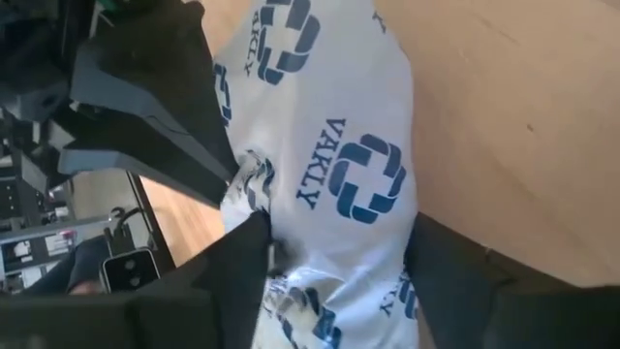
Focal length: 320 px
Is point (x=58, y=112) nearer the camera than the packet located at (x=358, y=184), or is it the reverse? The packet located at (x=358, y=184)
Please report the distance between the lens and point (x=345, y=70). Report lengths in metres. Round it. Roughly 0.09 metres
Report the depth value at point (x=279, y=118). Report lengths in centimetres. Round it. Roughly 10 centimetres
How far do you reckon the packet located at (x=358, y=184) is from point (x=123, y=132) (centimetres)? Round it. Roughly 11 centimetres
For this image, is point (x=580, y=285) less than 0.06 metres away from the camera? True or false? False
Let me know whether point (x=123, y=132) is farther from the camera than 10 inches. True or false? False
